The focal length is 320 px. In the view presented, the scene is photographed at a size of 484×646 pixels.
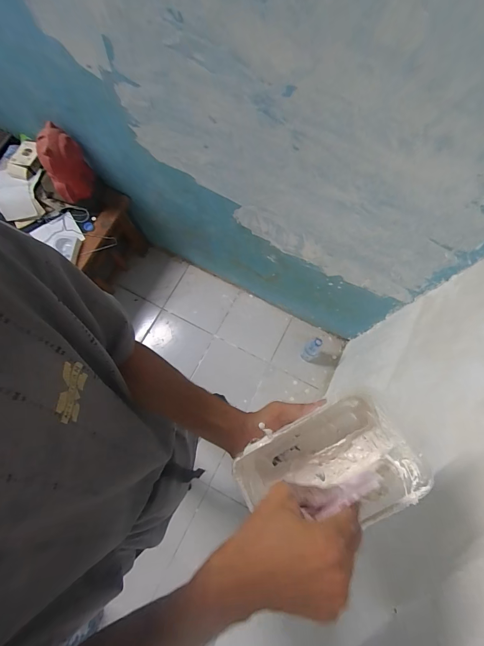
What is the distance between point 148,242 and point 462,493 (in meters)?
1.342

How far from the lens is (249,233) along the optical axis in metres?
1.028

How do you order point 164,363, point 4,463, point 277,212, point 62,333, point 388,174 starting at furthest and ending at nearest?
point 277,212 > point 388,174 > point 164,363 > point 62,333 > point 4,463

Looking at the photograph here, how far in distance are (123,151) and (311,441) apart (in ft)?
3.155

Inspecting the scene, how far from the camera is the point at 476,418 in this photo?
1.509 ft

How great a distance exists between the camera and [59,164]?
963 millimetres

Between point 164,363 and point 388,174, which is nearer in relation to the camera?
point 164,363

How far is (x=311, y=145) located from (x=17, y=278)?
601 mm

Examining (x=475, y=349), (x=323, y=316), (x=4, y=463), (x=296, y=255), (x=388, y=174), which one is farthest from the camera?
(x=323, y=316)

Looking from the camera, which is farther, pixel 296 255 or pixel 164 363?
pixel 296 255

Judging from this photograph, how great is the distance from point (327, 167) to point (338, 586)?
69.2 centimetres

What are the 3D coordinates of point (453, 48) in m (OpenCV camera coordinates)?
(0.269, -0.348, 0.401)

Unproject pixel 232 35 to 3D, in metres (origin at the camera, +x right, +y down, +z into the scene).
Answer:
(-0.015, -0.458, 0.504)

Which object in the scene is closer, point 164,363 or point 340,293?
point 164,363

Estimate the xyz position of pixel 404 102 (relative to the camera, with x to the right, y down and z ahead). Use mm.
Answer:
(245, -333, 476)

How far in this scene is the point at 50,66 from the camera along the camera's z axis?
0.759 metres

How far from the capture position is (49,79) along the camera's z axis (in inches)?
31.45

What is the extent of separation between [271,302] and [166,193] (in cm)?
69.9

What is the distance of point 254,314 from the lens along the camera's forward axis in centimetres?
150.8

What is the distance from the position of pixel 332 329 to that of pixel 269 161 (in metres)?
0.868

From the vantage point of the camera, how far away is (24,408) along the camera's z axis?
23.2cm

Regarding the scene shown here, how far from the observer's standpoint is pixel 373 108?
0.503 meters

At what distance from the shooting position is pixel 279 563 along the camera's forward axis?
0.742 ft
